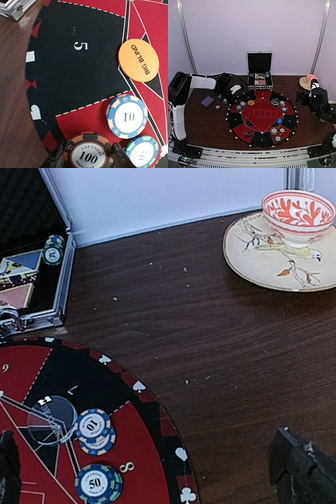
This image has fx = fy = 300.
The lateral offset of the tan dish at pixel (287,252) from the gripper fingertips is 0.213 m to the right.
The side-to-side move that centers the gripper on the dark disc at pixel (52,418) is 0.102 m to the left.
